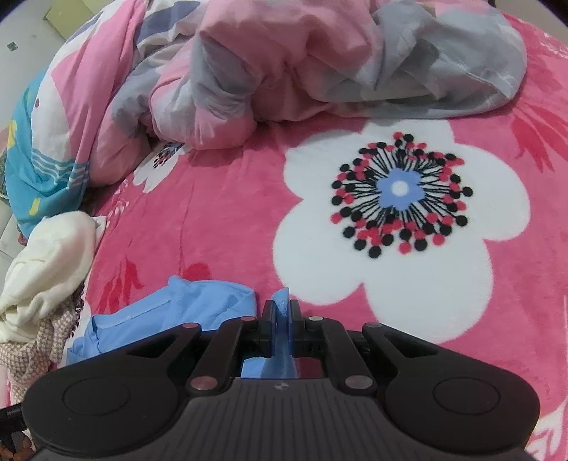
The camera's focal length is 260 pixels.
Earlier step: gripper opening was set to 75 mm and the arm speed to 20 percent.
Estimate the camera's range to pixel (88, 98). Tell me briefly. The distance from the camera to pixel (88, 98) is 35.8 cm.
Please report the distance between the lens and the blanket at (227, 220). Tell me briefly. Relative to the camera, the blanket at (227, 220) sits at a depth of 29.5 cm.
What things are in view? A black gripper, blue cloth, floral pink sheet, bunched multicolored bedding, cream and checked fabrics
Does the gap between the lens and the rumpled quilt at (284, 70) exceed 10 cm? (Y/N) Y
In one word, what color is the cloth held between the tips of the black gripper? Blue
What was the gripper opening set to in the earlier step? The gripper opening was set to 75 mm.
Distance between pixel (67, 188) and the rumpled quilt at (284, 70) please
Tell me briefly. The segment joining pixel (67, 188) and the rumpled quilt at (284, 70) has a length of 53.9 cm.
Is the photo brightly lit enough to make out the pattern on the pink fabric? Yes, the lighting is bright and even enough to see the pattern clearly.
